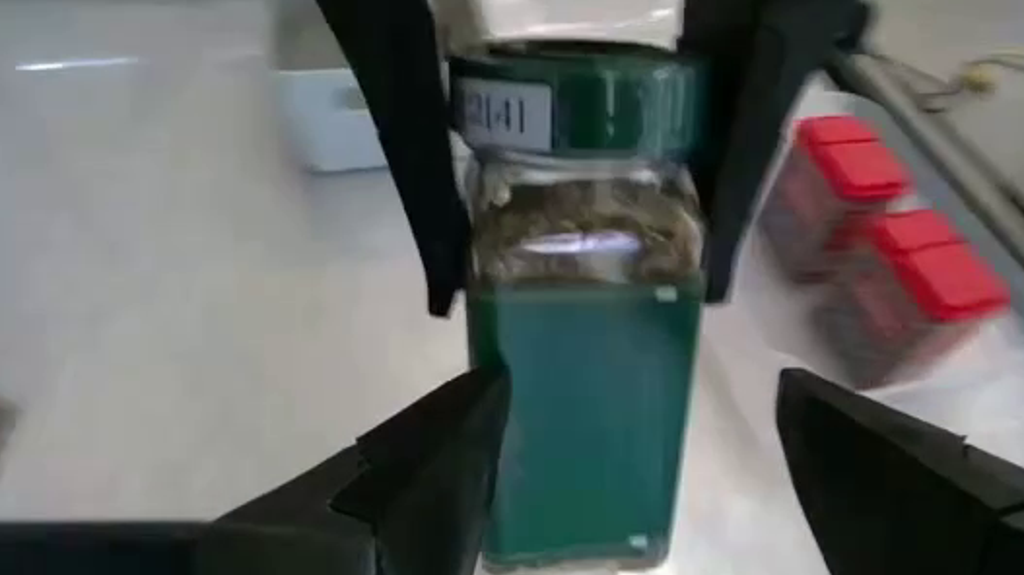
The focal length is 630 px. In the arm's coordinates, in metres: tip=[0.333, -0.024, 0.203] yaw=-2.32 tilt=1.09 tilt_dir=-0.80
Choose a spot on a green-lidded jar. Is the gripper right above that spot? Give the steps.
Green-lidded jar: at (578, 111)
Where the gripper would land: (629, 433)
Error right in the picture ~ -0.016 m
Error up in the picture ~ 0.023 m
Picture right, in the arm's axes = (cos(yaw), sin(yaw)) = (cos(-2.32), sin(-2.32)) = (-0.681, -0.732)
Picture up, in the arm's axes = (-sin(yaw), cos(yaw)) = (0.732, -0.681)
Move = error right * picture right + error up * picture up = -0.016 * (-0.681, -0.732) + 0.023 * (0.732, -0.681) = (0.028, -0.004) m
New position = tip + move = (0.333, -0.024) + (0.028, -0.004) = (0.361, -0.028) m
Length of the move = sqrt(0.028**2 + (-0.004)**2) = 0.028 m
Lined up (within 0.02 m)? 0.028 >= 0.02, so no
